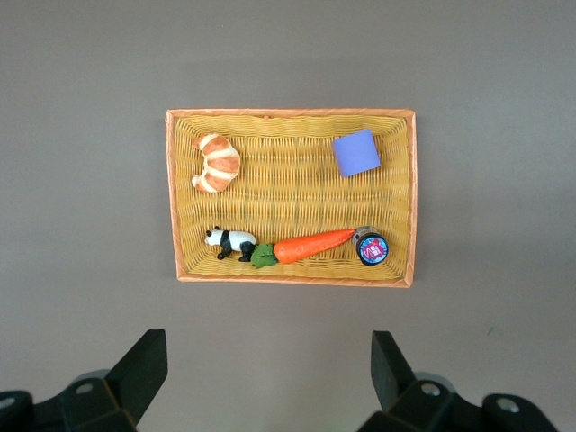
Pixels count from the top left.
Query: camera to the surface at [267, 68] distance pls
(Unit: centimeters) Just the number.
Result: 59.7
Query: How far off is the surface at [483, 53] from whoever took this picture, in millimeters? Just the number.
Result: 574
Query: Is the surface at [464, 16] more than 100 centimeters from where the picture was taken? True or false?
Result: false
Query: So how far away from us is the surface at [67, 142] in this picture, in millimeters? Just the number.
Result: 632
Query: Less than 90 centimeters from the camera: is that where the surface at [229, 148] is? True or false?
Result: true
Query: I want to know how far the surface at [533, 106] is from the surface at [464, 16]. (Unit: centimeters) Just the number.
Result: 18.9
